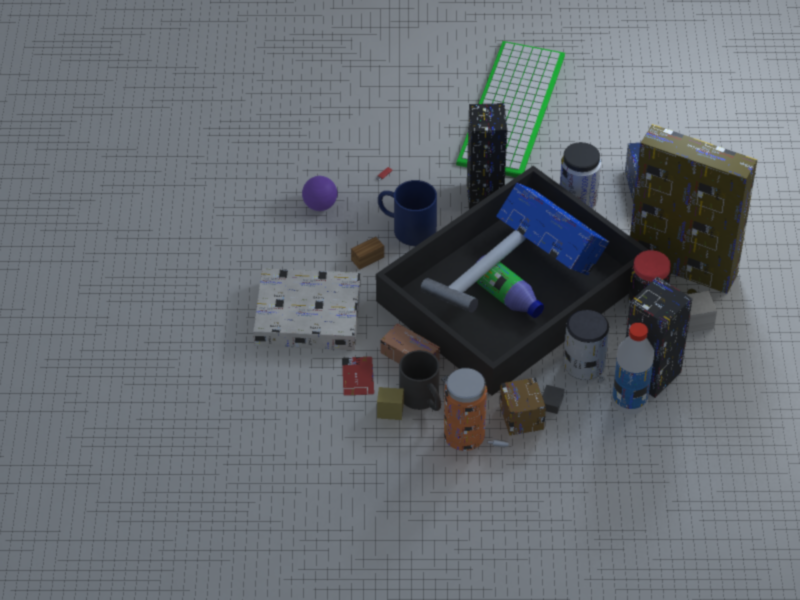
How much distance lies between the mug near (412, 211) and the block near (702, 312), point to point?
About 0.56 meters.

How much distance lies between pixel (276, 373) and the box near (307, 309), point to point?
About 0.13 meters.

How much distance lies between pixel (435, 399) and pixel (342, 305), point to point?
About 0.28 meters.

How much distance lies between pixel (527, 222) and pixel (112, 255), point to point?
About 0.77 meters.

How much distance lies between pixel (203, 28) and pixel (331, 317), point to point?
About 0.86 meters.

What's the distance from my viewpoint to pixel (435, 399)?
About 3.69 meters.

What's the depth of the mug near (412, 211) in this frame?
About 3.93 meters.

